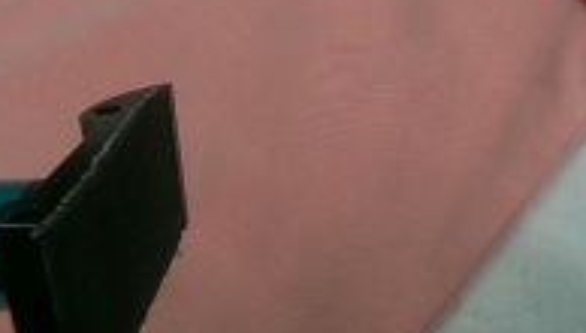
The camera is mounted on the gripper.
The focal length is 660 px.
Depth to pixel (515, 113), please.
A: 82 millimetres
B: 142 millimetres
B: 142 millimetres
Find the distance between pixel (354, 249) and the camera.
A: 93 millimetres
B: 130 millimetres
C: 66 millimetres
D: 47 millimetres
B: 130 millimetres
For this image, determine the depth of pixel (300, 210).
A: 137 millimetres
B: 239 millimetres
A: 137 millimetres
